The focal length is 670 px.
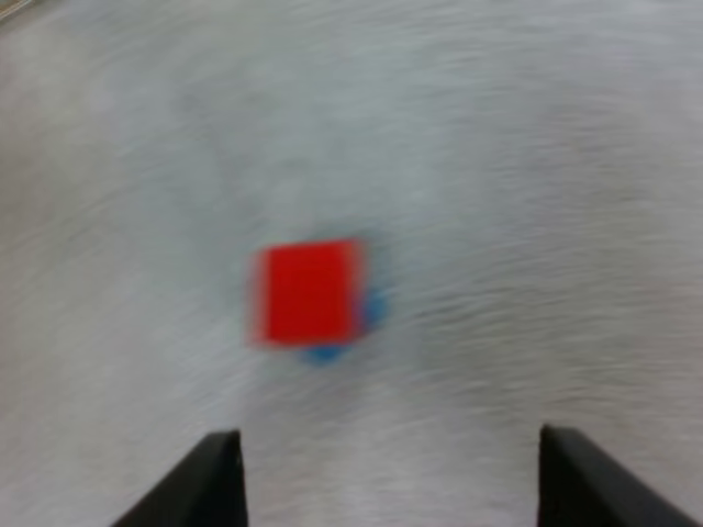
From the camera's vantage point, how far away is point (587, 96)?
33.5cm

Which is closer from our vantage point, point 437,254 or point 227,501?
point 227,501

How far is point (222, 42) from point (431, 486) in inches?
9.96

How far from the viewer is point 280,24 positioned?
13.87 inches

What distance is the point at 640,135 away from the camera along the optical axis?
0.33 meters

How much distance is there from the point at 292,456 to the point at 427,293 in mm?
106

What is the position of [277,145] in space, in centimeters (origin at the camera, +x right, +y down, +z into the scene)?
(-4.3, -6.8, 35.2)

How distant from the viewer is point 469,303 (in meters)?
0.33

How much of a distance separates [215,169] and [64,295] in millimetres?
104

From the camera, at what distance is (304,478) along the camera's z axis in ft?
1.10

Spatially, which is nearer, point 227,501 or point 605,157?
point 227,501

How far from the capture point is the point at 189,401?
0.34 m

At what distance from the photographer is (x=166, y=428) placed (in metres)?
0.34

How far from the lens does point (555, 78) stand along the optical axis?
0.34 m

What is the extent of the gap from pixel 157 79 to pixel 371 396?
0.20 metres

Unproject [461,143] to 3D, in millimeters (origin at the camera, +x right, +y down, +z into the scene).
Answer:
(52, -66, 341)

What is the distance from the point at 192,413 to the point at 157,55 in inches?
7.52

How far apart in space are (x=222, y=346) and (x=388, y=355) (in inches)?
3.37

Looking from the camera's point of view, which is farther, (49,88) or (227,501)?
(49,88)

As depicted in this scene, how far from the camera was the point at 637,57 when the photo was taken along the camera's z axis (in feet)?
1.09

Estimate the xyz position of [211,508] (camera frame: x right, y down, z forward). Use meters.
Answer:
(-0.021, 0.034, 0.096)
